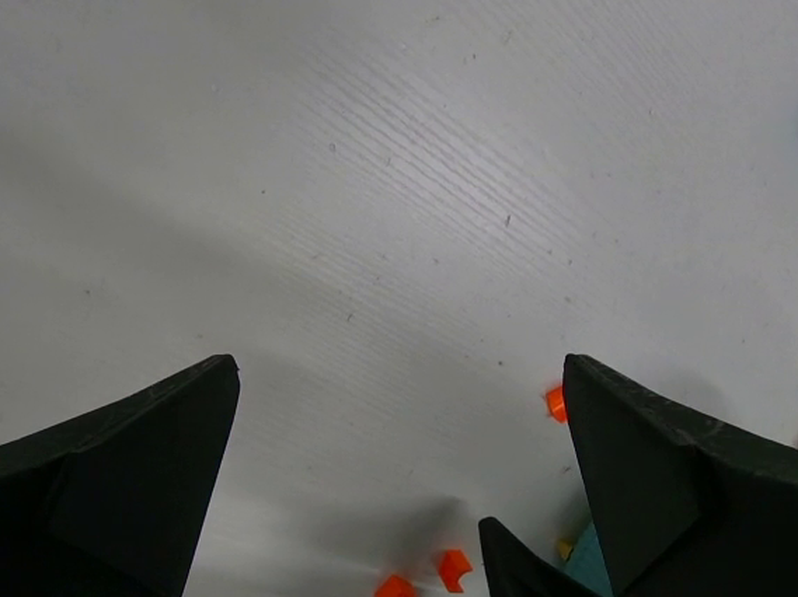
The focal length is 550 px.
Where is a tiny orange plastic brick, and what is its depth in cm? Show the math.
Location: (456, 565)
Edges: (446, 589), (461, 551)
Size in the image = √((461 − 446)² + (589 − 551)²) = 41 px
Real size ≈ 2.1 cm
Depth = focal length × real size / size in the image = 550 × 2.1 / 41 = 28.2 cm
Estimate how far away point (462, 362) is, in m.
0.27
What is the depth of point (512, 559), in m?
0.25
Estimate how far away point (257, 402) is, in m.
0.24
